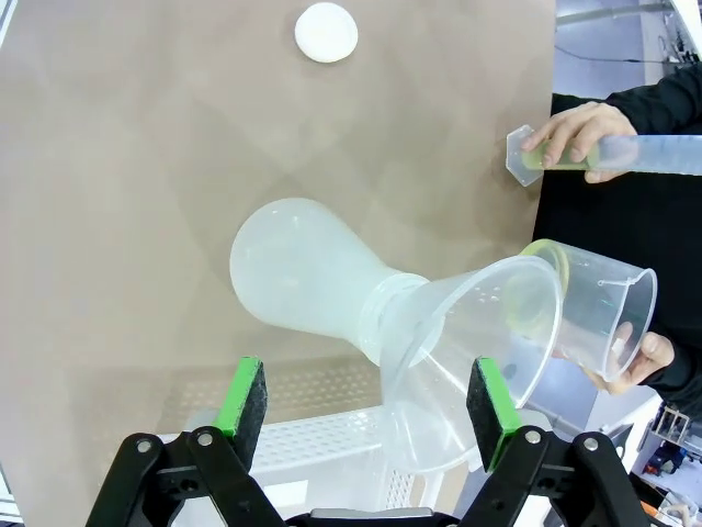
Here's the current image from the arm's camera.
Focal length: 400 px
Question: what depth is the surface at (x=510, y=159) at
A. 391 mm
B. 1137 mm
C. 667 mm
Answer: A

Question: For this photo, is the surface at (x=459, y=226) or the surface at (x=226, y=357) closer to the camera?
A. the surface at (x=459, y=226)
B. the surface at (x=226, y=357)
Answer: B

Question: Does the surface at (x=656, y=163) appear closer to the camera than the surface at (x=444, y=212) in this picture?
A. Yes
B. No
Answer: A

